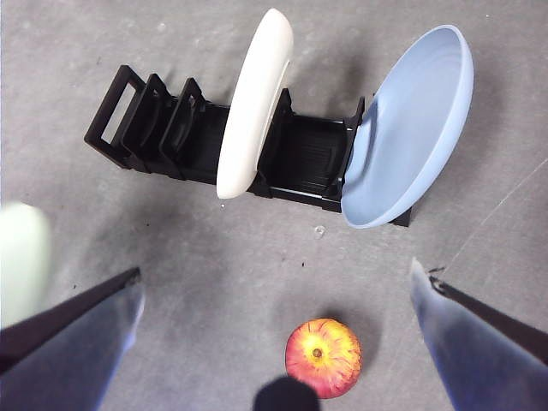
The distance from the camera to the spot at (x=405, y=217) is 424mm.
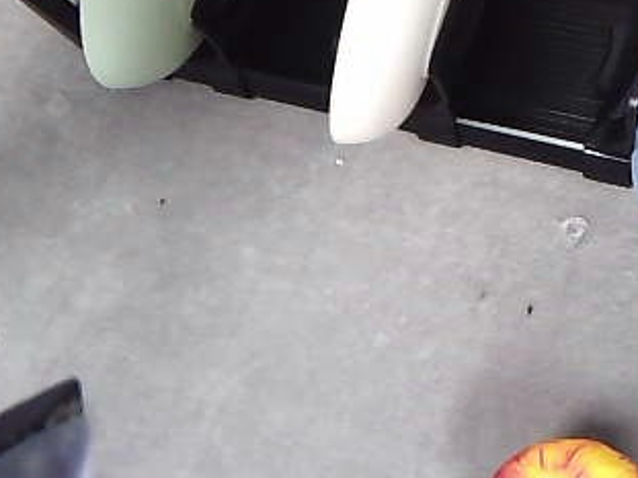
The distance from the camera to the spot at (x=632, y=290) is 416mm.
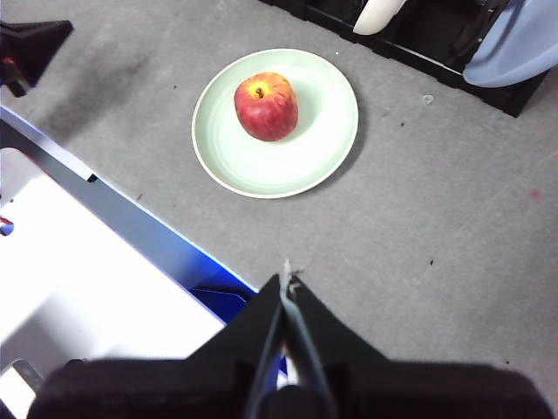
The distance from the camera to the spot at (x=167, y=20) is 567mm.
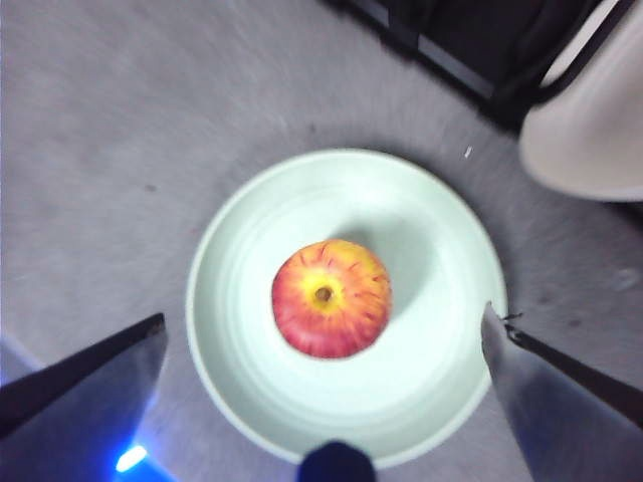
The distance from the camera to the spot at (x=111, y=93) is 324mm.
